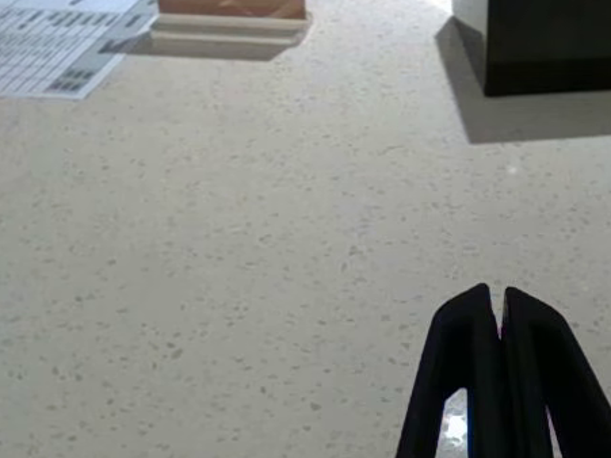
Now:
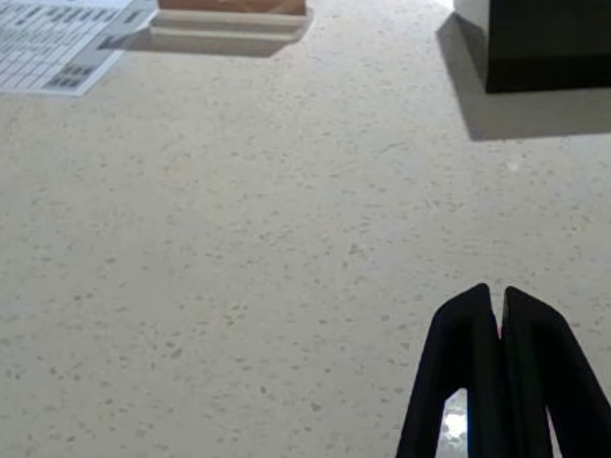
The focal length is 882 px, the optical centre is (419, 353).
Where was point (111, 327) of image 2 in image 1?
[112, 328]
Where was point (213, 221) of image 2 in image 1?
[213, 223]
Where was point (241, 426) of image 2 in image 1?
[242, 425]
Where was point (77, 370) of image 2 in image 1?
[79, 370]
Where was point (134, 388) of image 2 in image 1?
[135, 388]
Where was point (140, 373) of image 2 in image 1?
[141, 373]
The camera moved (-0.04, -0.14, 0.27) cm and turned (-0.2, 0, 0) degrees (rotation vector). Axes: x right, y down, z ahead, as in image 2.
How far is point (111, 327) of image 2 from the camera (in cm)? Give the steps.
In image 1: (112, 328)
Lens distortion: small
With the camera's turn undone = (112, 328) rotated by (0.2, 0, 0) degrees = (112, 325)
Shift in y = 325 - 327 = -2 px, too small to triangulate
Depth by eye: about 34.7 cm
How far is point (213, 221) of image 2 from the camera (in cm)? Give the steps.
In image 1: (213, 223)
Lens distortion: small
With the camera's turn undone = (213, 223) rotated by (0.2, 0, 0) degrees = (213, 220)
Shift in y = 220 - 221 = -1 px, too small to triangulate
Depth by eye: about 40.5 cm
